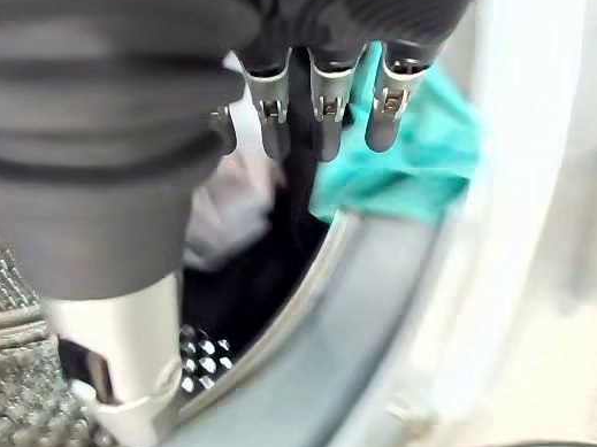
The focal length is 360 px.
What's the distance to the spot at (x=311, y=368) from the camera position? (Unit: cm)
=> The range from the camera to the spot at (x=311, y=368) is 15.8 cm.
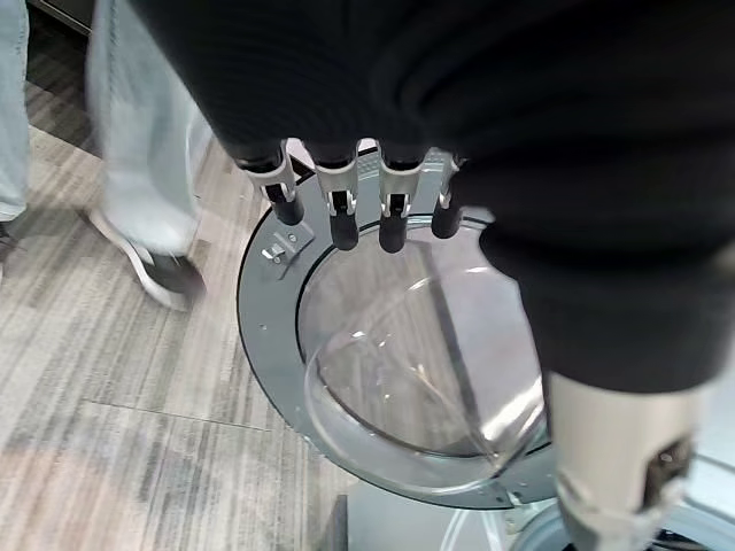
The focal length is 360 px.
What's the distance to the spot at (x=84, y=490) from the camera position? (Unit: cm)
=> The range from the camera to the spot at (x=84, y=490) is 43.9 cm.
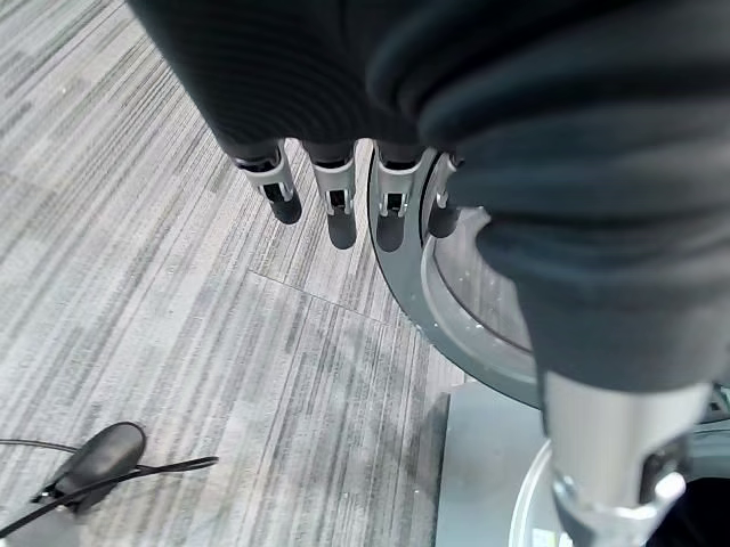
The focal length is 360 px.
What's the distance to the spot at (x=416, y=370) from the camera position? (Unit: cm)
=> The range from the camera to the spot at (x=416, y=370) is 70.3 cm.
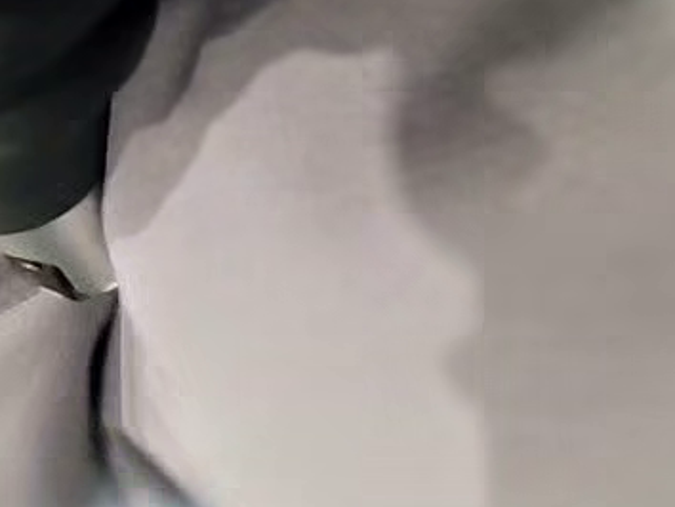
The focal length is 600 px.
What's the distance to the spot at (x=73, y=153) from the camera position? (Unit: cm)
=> The range from the camera to the spot at (x=73, y=153) is 6.5 cm.
